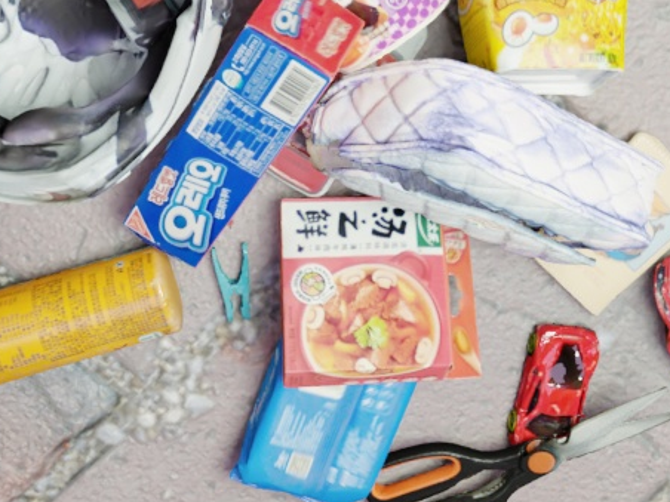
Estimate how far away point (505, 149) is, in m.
0.772
